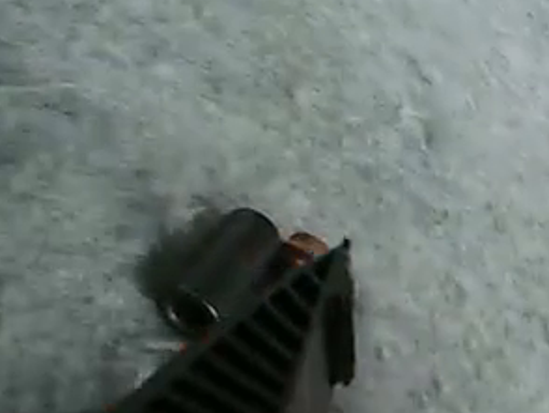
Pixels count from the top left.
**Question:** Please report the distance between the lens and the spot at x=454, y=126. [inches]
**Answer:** 12.6 in

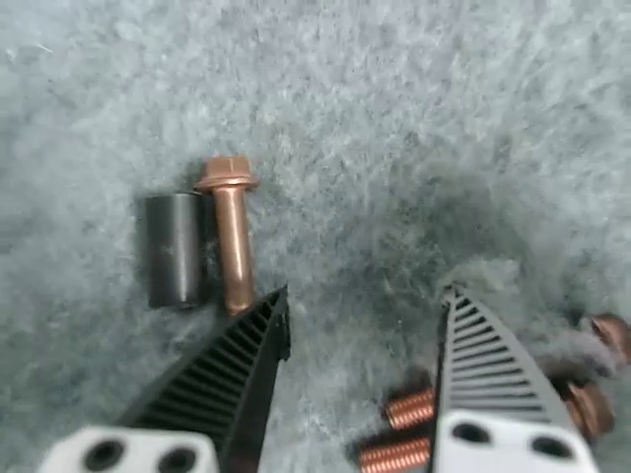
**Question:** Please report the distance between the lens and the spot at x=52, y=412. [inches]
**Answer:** 5.6 in

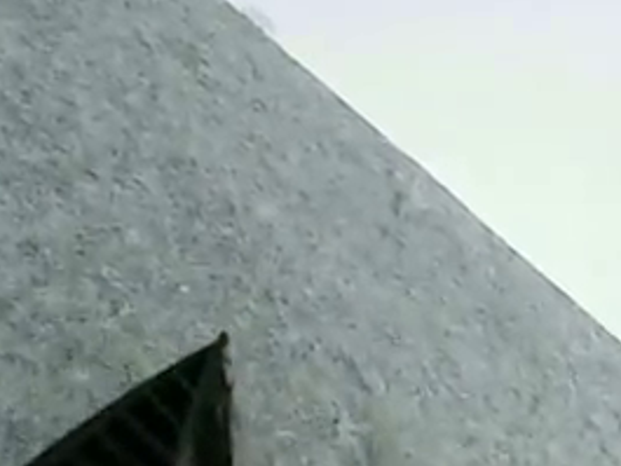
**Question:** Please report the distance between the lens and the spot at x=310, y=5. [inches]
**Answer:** 18.0 in

